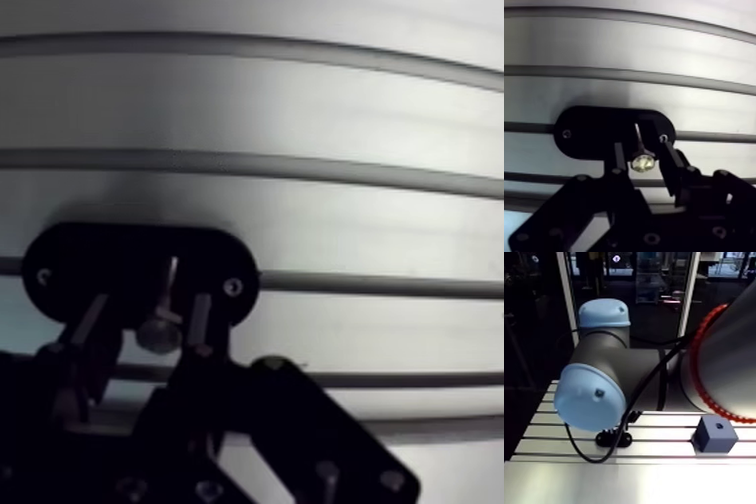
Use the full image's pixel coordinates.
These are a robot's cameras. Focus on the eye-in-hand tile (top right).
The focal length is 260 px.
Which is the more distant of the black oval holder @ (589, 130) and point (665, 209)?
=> point (665, 209)
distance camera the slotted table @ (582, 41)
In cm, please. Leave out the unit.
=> 19.6
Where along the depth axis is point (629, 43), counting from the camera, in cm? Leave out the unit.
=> 20.3
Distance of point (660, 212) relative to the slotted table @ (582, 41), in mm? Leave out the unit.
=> 178
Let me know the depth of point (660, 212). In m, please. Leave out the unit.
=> 0.250
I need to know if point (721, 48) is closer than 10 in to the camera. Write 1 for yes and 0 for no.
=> 1
